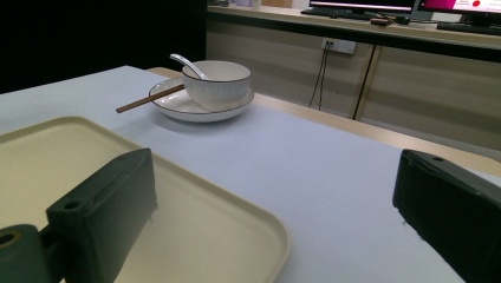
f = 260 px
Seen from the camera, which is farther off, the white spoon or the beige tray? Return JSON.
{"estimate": "white spoon"}
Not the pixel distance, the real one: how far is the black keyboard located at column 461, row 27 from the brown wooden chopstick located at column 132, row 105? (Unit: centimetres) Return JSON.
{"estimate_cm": 147}
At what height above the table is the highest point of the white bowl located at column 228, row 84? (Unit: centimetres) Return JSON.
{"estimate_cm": 7}
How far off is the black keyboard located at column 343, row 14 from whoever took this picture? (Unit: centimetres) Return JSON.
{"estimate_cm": 138}
